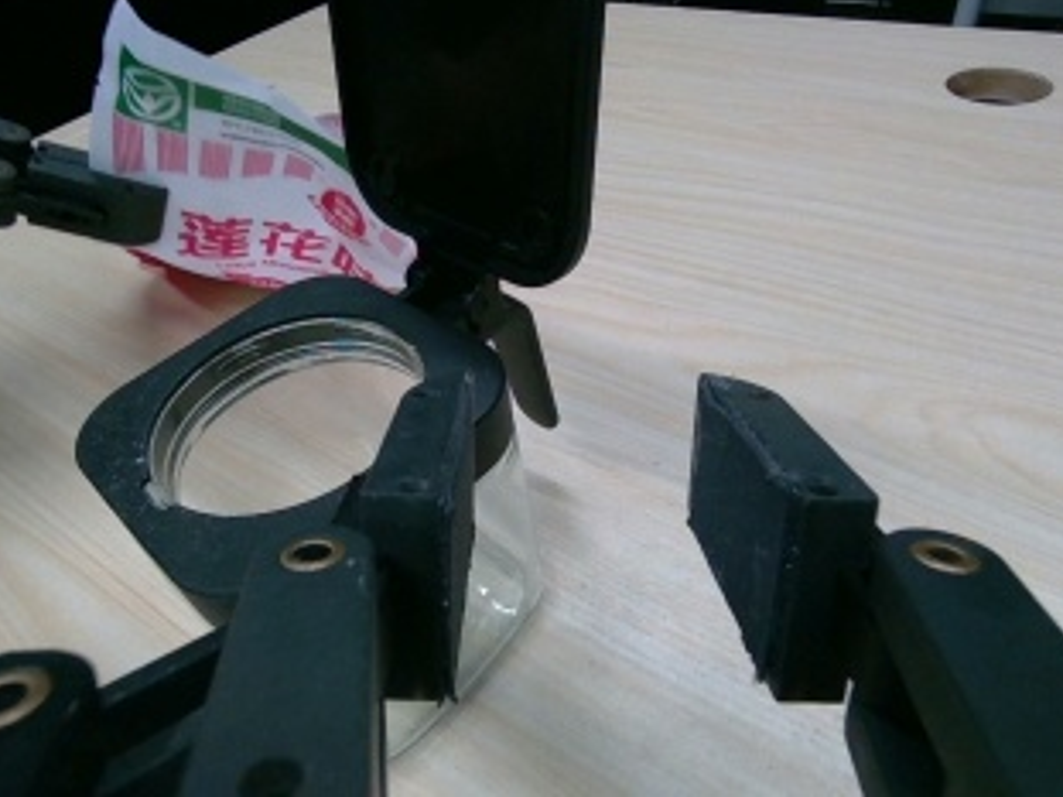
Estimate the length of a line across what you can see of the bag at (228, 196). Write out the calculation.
Real size ≈ 7.3 cm
Edges: (185, 270), (286, 100)
Apparent size = √((286 − 185)² + (270 − 100)²) = 198 px
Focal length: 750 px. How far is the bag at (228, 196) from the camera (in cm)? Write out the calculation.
Depth = focal length × real size ÷ apparent size = 750 × 7.3 ÷ 198 = 27.7 cm
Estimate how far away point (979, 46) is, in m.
0.430
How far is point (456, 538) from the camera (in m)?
0.075
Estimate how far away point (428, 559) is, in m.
0.071
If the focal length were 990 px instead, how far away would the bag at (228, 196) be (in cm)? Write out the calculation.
Depth = focal length × real size ÷ apparent size = 990 × 7.3 ÷ 198 = 36.5 cm
